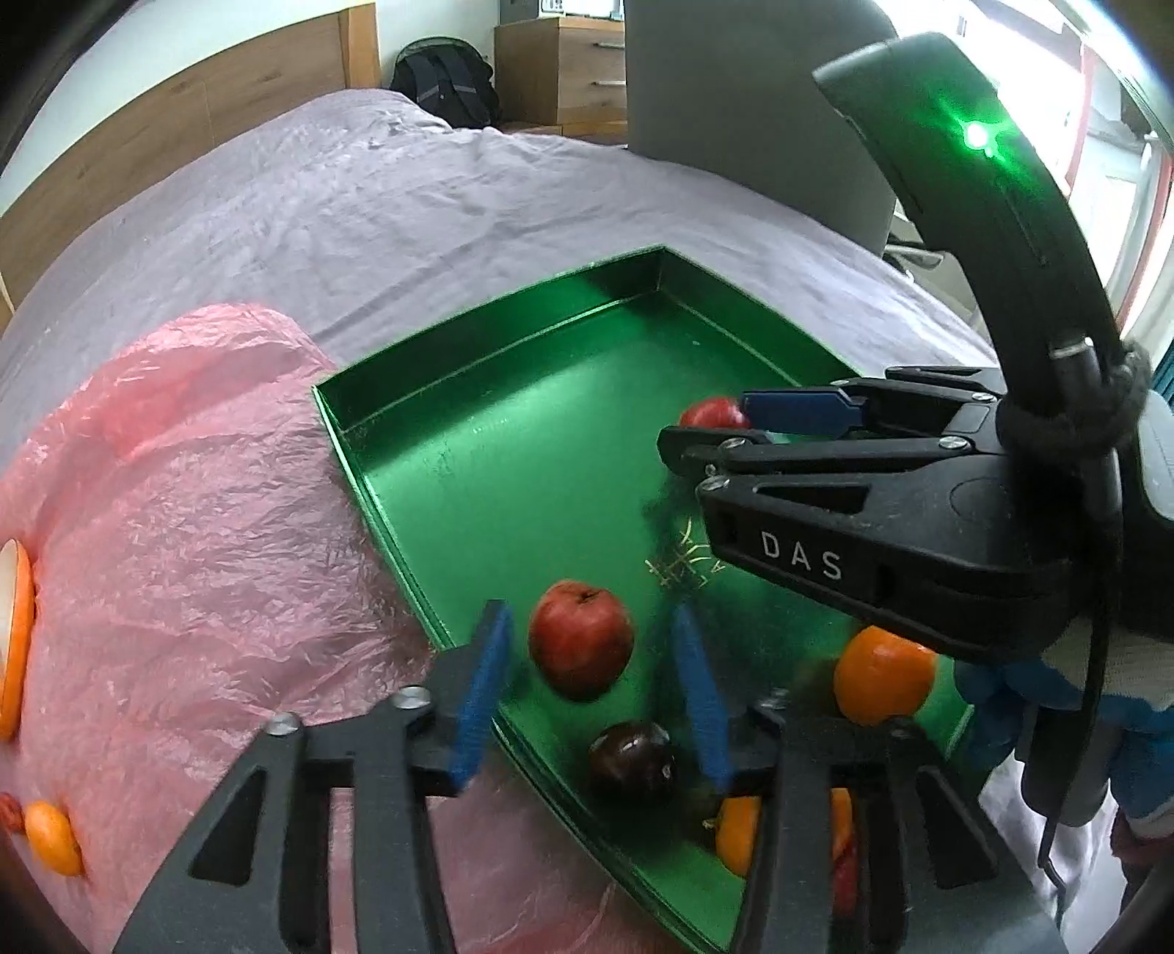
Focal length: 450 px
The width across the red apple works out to 3.2cm.
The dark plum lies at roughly 10.7cm from the camera.
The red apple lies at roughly 12.3cm from the camera.
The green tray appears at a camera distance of 20.3cm.
